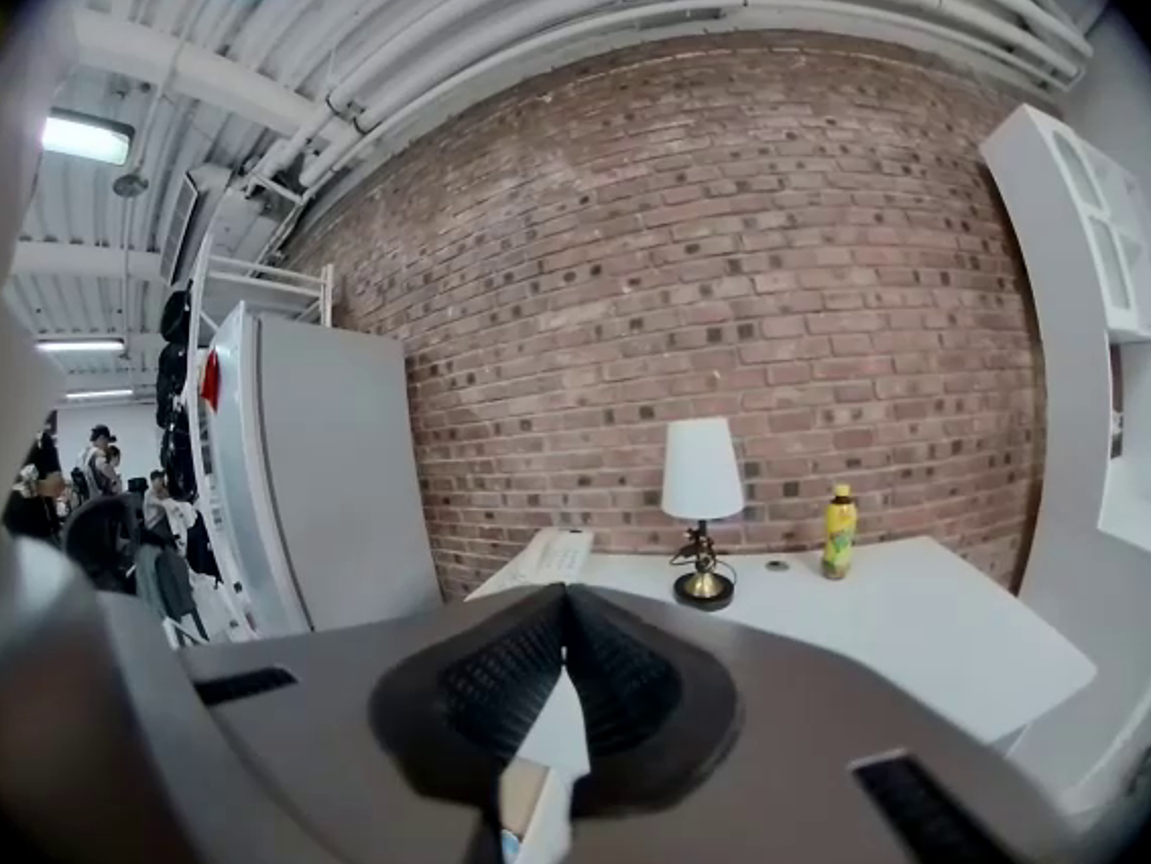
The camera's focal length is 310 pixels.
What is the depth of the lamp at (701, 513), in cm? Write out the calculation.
Real size ≈ 13.0 cm
Edges: (665, 513), (737, 513)
Size in the image = 737 − 665 = 72 px
Depth = focal length × real size ÷ size in the image = 310 × 13.0 ÷ 72 = 56.0 cm
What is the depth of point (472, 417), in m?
0.986
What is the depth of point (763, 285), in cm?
67.1
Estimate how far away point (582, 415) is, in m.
0.860
